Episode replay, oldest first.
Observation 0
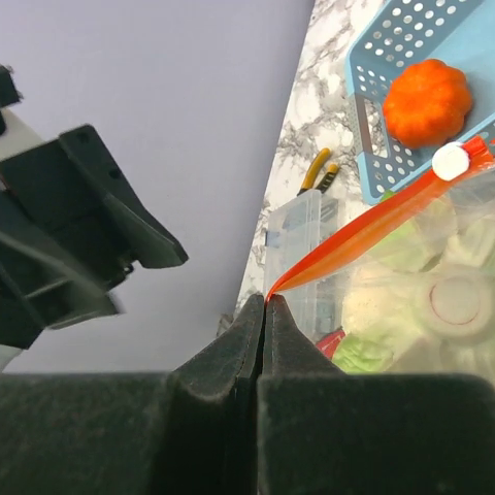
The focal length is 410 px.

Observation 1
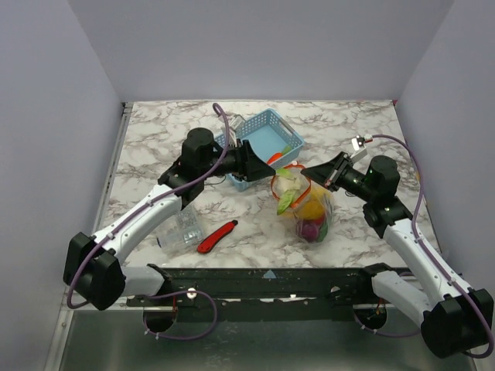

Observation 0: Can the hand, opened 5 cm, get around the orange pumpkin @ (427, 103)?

no

